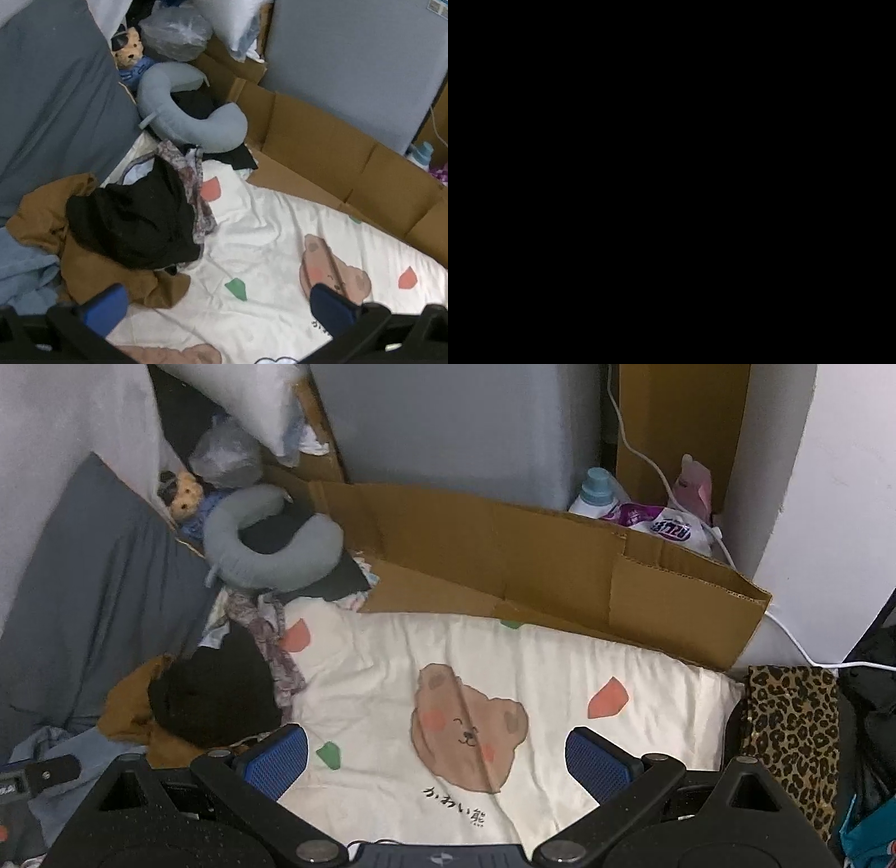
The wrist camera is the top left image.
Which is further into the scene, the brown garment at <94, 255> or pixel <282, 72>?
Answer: That would be pixel <282, 72>.
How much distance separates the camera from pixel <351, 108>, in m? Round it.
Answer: Estimated at 0.68 m.
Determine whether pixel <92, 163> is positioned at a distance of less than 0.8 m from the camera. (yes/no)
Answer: yes
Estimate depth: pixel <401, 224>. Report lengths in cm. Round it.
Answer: Looks like 69 cm.
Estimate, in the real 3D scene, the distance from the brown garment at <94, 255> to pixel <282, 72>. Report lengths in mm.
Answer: About 635 mm, straight-line.
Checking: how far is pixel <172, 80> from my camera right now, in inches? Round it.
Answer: Looks like 29 in.
